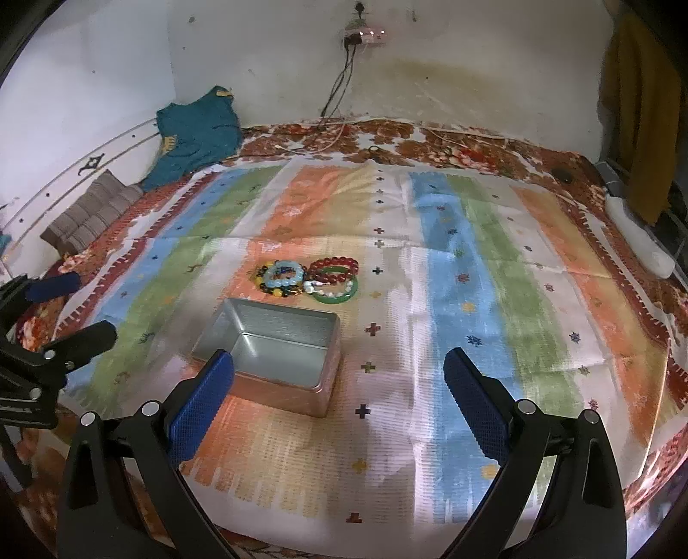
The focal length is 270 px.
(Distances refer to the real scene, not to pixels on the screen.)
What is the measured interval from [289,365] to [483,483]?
0.842 ft

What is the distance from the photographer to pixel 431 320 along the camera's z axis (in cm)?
34.5

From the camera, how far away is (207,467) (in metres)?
0.188

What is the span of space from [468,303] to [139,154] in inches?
51.64

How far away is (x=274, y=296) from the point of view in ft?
1.277

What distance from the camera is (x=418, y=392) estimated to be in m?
0.264

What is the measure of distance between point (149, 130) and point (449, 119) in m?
1.340

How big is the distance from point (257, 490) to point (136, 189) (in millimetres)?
986

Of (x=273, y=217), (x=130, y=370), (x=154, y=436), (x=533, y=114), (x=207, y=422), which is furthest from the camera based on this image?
(x=533, y=114)

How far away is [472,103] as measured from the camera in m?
0.798

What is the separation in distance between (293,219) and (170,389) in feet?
1.313

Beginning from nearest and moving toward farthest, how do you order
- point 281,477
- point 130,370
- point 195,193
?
point 281,477 < point 130,370 < point 195,193

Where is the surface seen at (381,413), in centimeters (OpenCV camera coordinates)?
(3.8, 13.3, 24.2)

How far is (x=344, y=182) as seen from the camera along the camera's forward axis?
0.644m

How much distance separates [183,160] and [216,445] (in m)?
0.982

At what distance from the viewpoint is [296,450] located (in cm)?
21.9

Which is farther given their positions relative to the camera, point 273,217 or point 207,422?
point 273,217

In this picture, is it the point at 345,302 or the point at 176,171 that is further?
the point at 176,171

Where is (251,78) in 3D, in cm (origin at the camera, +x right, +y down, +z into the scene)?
(-41.1, -91.0, 87.5)

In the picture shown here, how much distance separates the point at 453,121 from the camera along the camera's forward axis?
2.875 feet

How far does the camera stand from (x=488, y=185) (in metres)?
0.667

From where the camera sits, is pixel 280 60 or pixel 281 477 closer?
pixel 281 477

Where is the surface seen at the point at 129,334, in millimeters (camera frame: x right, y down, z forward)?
(-344, 85, 315)
